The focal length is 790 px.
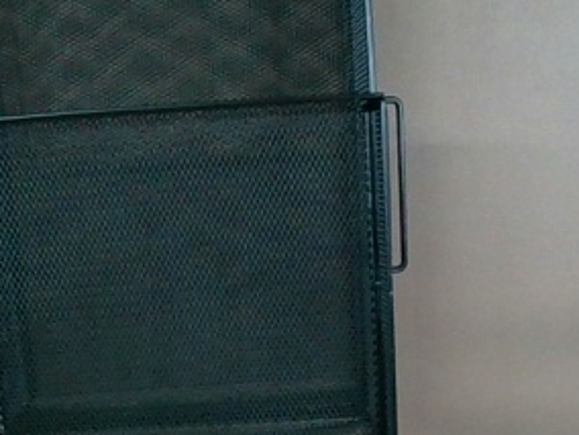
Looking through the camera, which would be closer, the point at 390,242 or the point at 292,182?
the point at 390,242

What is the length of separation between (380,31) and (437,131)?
0.253ft

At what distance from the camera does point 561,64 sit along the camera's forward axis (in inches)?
21.74

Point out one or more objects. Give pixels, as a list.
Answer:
- black wire-mesh basket (147, 119)

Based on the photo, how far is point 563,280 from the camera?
56.4 cm

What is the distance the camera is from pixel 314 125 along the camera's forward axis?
1.761 feet

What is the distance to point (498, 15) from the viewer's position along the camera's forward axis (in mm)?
548

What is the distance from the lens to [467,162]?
0.555m

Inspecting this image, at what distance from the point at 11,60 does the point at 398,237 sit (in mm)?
289

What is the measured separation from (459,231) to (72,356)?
0.934ft

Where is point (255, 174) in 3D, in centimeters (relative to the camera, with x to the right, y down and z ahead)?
(-2.3, -2.8, 53.8)

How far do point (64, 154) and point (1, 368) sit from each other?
0.150m

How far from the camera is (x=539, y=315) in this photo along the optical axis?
1.854 ft

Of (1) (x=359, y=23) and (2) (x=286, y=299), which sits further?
(2) (x=286, y=299)

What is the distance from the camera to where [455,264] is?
1.836 feet

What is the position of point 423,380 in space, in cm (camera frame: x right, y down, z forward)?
(9.6, 11.8, 56.5)

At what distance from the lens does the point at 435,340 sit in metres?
0.563

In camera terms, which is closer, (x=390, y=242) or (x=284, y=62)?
(x=390, y=242)
